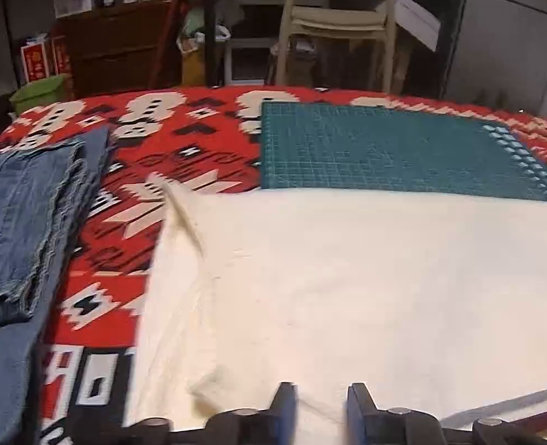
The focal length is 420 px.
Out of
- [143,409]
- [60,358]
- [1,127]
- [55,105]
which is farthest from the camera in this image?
[1,127]

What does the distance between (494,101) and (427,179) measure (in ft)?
5.175

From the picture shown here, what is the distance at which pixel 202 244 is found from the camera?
232 millimetres

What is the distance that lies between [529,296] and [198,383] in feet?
0.615

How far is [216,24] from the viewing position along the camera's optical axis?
1.589 metres

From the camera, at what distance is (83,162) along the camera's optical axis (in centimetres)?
29.8

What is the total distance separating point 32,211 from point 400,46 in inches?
65.23

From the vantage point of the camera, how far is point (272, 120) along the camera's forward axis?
0.408 metres

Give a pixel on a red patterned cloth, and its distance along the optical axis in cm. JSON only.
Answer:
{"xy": [190, 145], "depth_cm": 36.9}

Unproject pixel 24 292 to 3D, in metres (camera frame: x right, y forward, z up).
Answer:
(-0.132, 0.187, -0.030)

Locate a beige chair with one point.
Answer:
[342, 5]

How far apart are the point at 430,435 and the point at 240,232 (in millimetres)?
175

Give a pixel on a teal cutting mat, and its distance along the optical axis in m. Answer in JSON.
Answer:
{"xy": [378, 145], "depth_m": 0.374}

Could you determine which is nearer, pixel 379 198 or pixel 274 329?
pixel 274 329

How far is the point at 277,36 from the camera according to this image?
70.18 inches

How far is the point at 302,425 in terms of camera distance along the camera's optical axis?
152 millimetres

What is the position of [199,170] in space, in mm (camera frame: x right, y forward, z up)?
(-60, 332, 43)

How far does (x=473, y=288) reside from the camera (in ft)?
0.685

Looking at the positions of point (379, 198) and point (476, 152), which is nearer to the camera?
point (379, 198)

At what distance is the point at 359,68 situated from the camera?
1.586m
